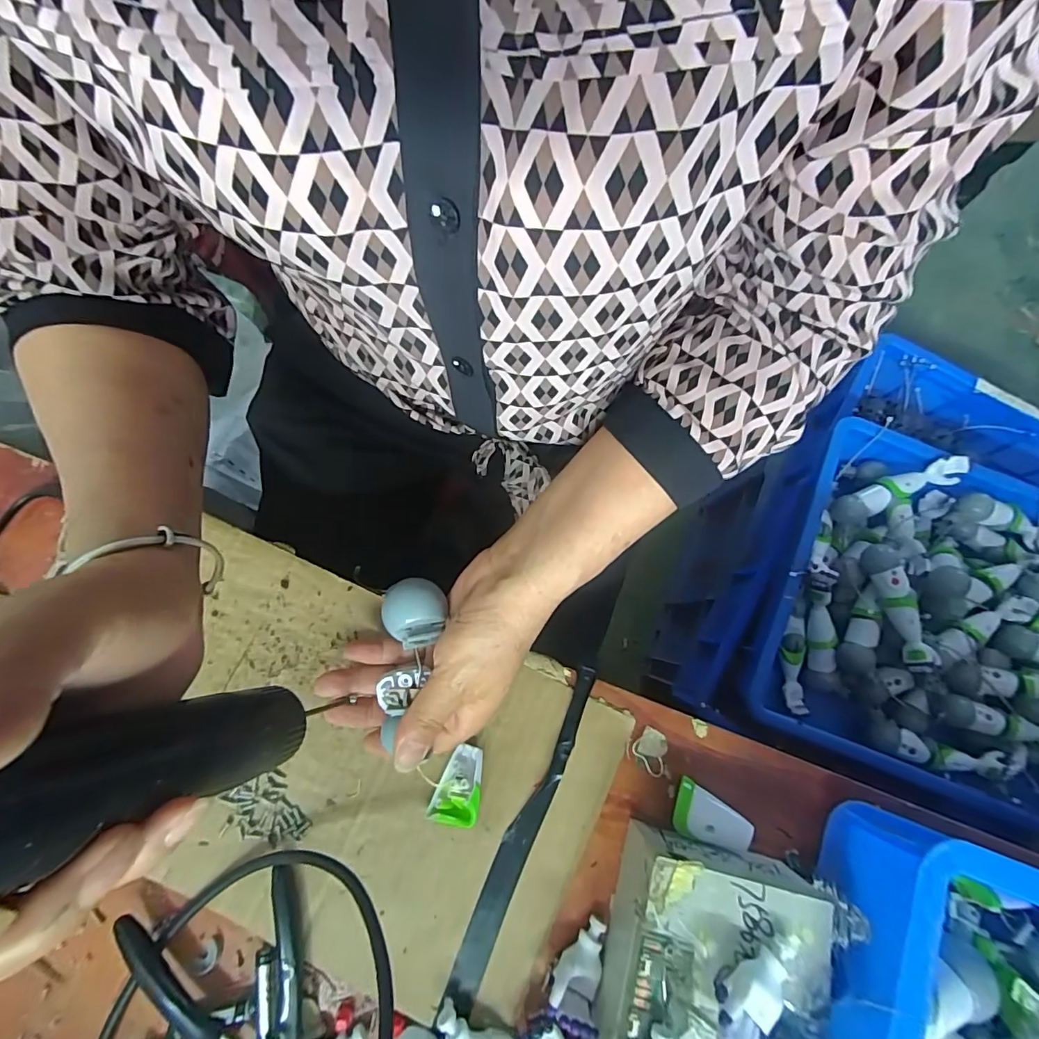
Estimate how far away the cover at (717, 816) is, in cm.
29.4
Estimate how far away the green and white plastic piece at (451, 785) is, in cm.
28.8
